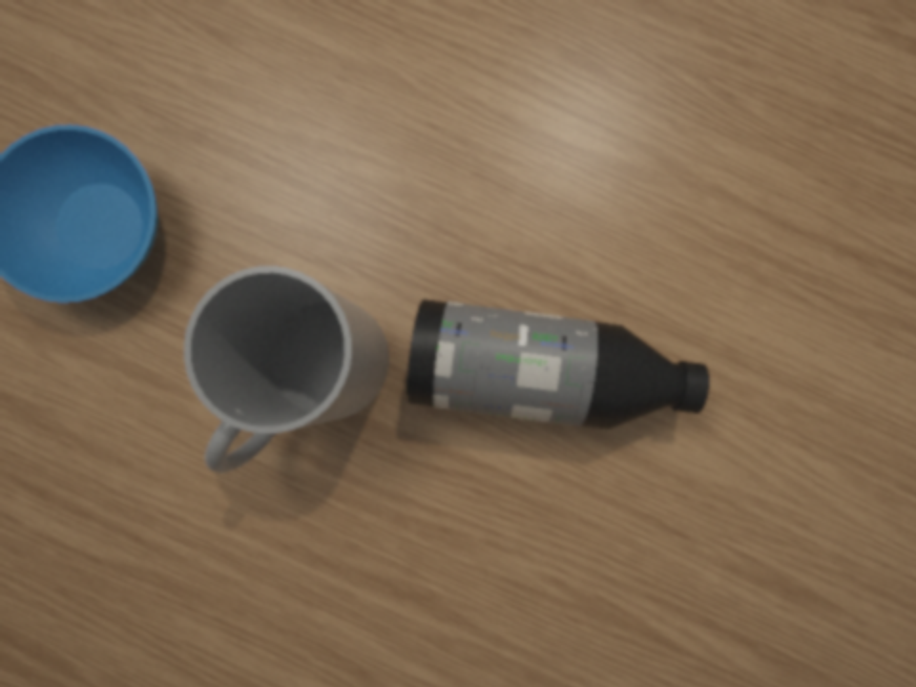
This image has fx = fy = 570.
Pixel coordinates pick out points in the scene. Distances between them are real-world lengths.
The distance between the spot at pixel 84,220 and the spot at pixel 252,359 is 153 millimetres.
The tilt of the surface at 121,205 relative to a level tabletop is 1°.
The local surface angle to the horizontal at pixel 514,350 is 12°.
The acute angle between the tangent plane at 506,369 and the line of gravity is 82°.
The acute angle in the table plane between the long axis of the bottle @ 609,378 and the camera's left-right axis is 8°.
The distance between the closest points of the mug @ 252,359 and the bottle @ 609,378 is 21 millimetres.
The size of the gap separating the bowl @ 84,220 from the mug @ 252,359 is 78 millimetres.
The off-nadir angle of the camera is 5°.
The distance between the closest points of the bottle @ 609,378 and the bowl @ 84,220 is 165 millimetres.
